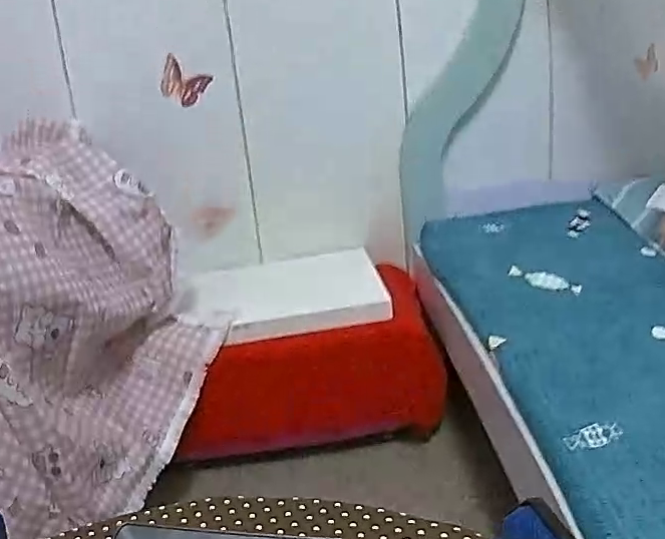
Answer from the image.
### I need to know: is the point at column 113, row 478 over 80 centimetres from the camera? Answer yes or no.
Yes.

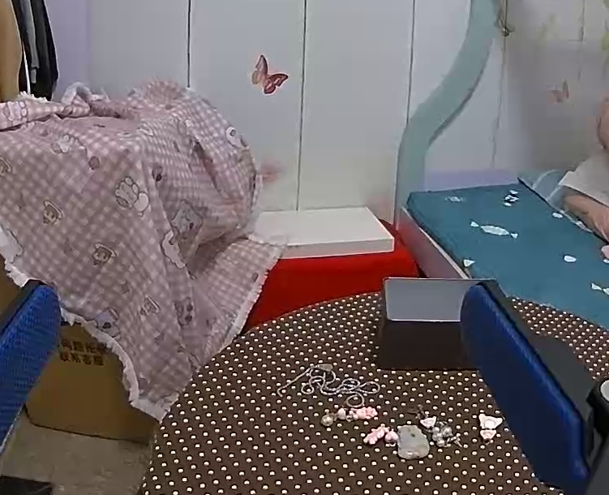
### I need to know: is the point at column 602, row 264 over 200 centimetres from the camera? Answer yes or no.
No.

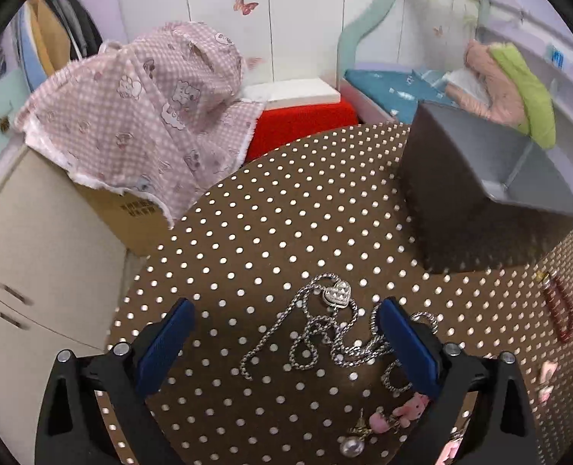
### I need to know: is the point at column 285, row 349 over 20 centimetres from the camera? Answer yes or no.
No.

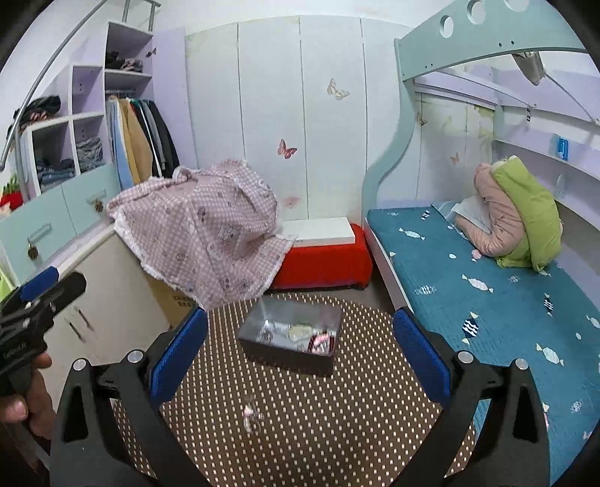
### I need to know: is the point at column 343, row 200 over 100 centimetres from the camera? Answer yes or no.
Yes.

